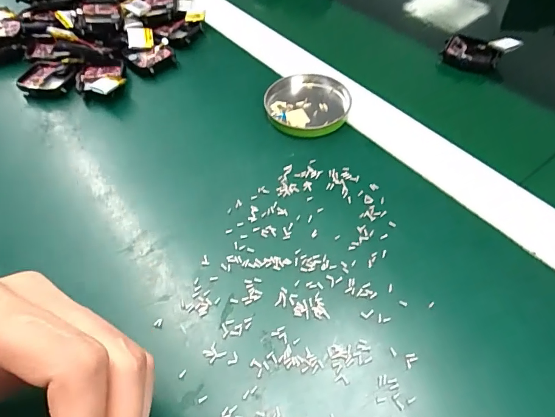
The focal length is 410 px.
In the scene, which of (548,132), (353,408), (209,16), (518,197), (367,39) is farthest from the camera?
(367,39)

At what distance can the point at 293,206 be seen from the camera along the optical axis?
10.35 inches

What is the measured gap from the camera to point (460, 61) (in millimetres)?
357

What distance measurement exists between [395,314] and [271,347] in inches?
2.71

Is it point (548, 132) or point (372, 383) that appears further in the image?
point (548, 132)

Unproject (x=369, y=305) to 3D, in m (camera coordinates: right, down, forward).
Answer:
(0.050, 0.052, 0.222)

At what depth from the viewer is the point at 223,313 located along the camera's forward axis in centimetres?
22.3

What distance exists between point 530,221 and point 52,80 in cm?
38.5

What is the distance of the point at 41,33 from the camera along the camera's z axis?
1.229 ft

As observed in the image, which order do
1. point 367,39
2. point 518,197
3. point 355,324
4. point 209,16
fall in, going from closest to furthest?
point 355,324 → point 518,197 → point 209,16 → point 367,39

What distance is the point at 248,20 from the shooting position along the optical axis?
414 mm

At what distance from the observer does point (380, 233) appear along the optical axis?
0.818ft

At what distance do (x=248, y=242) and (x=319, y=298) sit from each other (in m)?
0.06

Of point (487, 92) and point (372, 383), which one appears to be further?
point (487, 92)

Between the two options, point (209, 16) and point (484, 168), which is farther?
point (209, 16)

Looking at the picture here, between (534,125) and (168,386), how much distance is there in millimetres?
366

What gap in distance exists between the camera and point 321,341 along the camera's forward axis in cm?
21.1

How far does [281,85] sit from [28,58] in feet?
0.75

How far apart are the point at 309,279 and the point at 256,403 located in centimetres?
7.1

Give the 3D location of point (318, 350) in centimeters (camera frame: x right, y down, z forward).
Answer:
(2.1, 7.2, 20.8)

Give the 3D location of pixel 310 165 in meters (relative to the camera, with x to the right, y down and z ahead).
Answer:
(0.023, -0.030, 0.285)

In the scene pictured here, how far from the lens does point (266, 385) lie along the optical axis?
200mm

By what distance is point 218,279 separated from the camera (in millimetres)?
235
